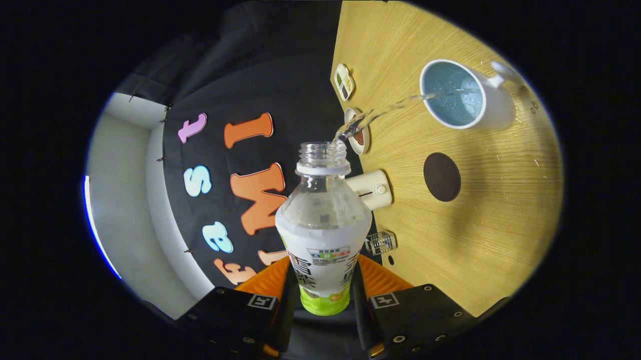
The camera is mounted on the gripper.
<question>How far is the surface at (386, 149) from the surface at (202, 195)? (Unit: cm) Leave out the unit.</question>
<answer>98.4</answer>
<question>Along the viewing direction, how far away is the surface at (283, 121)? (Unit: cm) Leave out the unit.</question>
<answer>76.3</answer>
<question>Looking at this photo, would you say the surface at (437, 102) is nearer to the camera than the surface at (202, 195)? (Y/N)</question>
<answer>Y</answer>
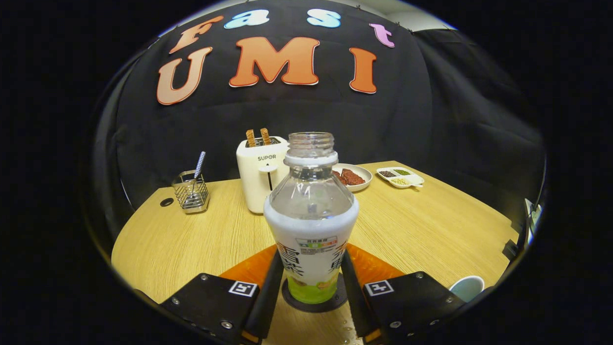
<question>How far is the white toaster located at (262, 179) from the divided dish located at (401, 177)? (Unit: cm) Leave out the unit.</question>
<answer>45.9</answer>
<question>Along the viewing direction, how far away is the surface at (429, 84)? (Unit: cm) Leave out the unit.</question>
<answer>69.3</answer>
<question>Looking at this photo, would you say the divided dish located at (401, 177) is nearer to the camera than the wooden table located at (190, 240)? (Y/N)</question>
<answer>N</answer>
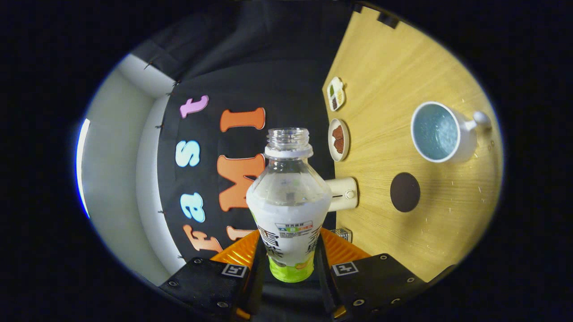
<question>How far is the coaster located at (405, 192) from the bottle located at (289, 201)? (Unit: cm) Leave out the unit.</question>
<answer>32.4</answer>
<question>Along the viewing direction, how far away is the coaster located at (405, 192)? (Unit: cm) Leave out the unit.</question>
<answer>25.9</answer>
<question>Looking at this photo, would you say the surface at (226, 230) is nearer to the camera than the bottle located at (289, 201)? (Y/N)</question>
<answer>N</answer>
